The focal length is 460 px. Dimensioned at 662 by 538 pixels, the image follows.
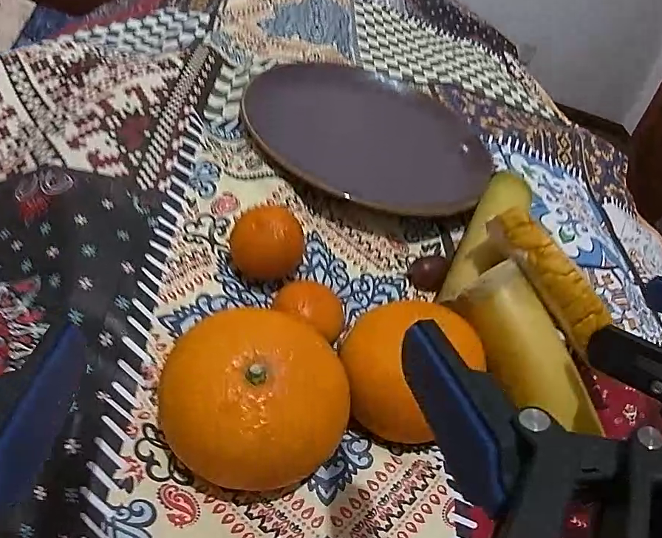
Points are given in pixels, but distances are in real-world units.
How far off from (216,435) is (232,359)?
0.98 inches

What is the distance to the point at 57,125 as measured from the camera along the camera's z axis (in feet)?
0.806

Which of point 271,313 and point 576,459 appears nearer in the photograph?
point 576,459

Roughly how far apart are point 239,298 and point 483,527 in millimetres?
154

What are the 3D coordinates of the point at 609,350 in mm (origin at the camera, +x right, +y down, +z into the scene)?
(115, 37, 159)

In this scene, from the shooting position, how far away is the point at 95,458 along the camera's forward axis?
0.452 feet

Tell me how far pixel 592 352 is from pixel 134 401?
18.6 centimetres

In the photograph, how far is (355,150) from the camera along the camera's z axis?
31.9 cm

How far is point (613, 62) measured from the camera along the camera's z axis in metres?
1.719

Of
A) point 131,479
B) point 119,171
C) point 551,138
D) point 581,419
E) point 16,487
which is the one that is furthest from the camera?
point 551,138

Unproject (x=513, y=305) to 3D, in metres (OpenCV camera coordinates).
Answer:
(0.082, 0.018, 0.191)

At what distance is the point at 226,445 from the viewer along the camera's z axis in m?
0.130

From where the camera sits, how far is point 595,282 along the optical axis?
0.972 feet

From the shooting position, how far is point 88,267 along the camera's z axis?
0.600ft

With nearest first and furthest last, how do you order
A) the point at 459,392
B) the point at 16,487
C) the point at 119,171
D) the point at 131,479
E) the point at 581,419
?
the point at 16,487, the point at 459,392, the point at 131,479, the point at 581,419, the point at 119,171

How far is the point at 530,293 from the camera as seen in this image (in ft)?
0.639

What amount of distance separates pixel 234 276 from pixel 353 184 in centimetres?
10.5

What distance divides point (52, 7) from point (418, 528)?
40.19 inches

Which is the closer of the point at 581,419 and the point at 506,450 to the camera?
the point at 506,450

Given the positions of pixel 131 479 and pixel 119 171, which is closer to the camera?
pixel 131 479

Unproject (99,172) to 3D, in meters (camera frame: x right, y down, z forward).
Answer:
(-0.127, -0.052, 0.224)

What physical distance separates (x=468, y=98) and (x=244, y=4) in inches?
11.05

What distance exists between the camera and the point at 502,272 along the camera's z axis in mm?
197
